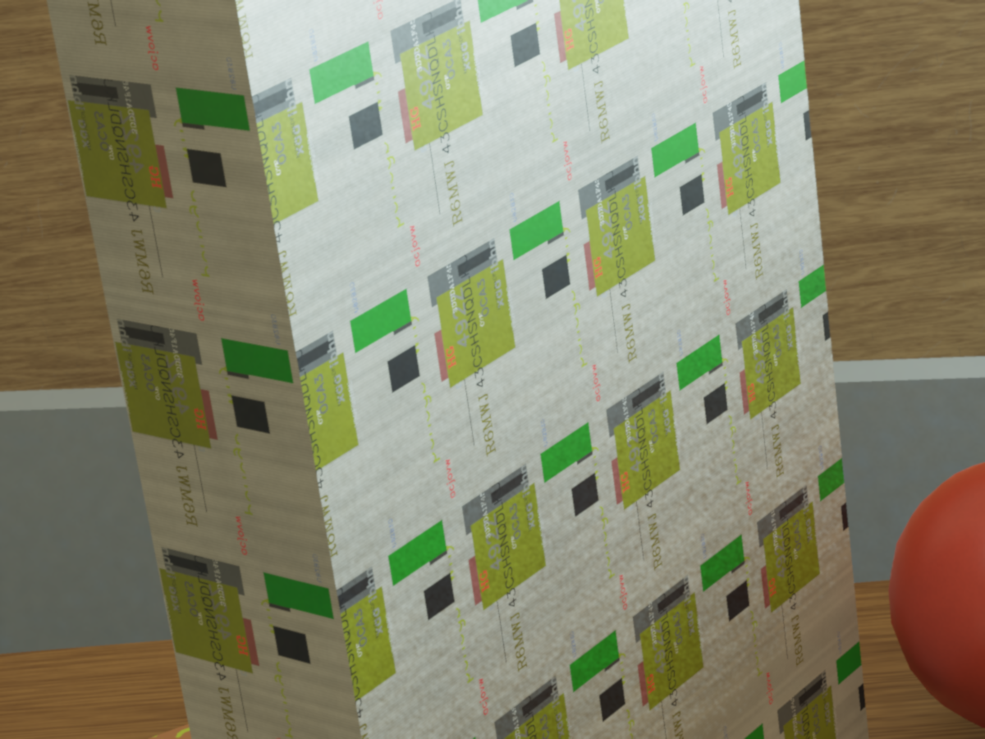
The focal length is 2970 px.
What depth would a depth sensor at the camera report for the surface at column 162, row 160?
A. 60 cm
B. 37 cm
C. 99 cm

A. 60 cm

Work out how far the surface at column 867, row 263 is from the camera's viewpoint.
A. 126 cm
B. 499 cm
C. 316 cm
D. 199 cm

C. 316 cm

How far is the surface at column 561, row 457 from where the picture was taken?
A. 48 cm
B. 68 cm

B. 68 cm

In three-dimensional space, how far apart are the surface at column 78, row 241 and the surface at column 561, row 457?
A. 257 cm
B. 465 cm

A. 257 cm

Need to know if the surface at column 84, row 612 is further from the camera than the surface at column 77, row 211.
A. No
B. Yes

A. No

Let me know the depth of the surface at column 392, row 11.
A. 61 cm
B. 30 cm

A. 61 cm

